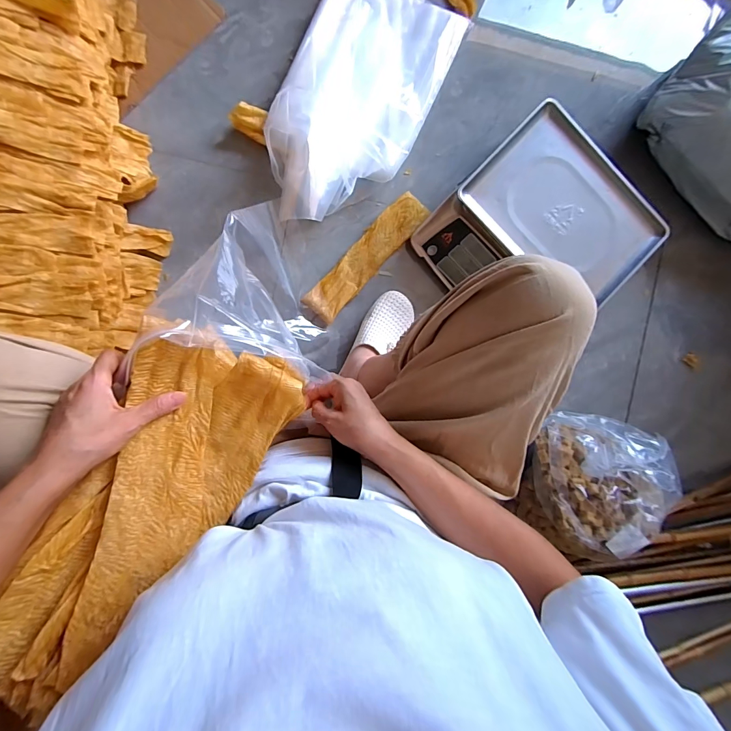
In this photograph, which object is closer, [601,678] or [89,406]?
[601,678]

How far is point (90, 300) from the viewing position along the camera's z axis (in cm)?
57.5

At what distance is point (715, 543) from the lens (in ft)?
2.710

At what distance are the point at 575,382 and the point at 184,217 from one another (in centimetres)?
85.4

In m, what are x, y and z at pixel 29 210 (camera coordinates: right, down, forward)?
(-0.496, -0.230, 0.517)

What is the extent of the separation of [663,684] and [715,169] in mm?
863

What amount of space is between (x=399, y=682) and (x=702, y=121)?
3.075 feet

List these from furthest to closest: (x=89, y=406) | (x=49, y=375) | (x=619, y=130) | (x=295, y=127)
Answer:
1. (x=619, y=130)
2. (x=295, y=127)
3. (x=49, y=375)
4. (x=89, y=406)

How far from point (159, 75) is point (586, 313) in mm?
827

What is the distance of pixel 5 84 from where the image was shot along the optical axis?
1.570 ft

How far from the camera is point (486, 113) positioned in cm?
74.2

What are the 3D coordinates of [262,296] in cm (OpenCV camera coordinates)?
(-14.3, -9.7, 50.3)

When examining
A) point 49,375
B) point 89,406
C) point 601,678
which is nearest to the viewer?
point 601,678

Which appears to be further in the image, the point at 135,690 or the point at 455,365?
the point at 455,365

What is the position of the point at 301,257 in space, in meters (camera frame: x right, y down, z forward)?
(-0.123, -0.206, 0.693)

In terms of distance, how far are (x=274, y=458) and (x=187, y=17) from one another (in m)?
0.817

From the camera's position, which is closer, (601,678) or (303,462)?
(601,678)

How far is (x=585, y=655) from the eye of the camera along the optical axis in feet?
0.864

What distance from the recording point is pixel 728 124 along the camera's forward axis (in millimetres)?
652

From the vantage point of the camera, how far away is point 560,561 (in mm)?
350

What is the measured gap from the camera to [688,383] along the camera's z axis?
0.810m

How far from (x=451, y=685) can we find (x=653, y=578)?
86.6 centimetres

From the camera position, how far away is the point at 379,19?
0.675 m
